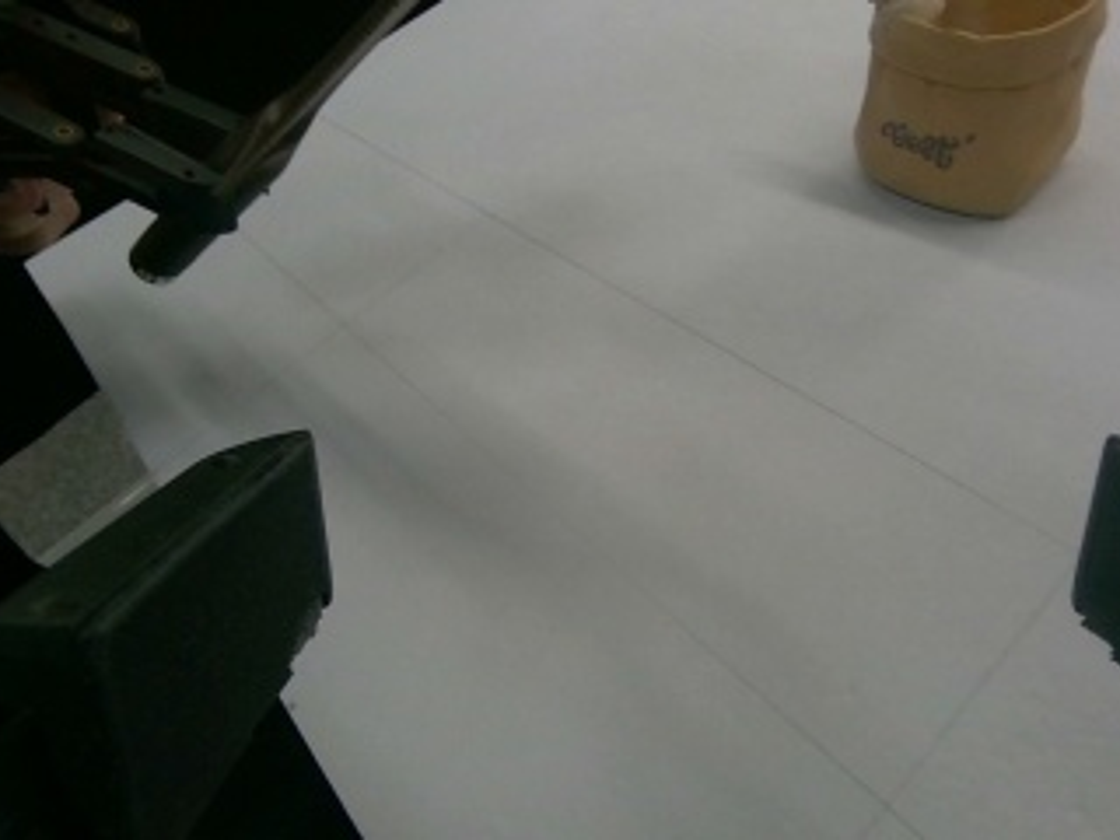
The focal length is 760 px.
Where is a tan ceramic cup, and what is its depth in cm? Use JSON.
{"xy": [971, 106], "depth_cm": 26.9}
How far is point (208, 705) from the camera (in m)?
0.07
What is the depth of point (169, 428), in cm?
35.3
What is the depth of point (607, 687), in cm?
23.1
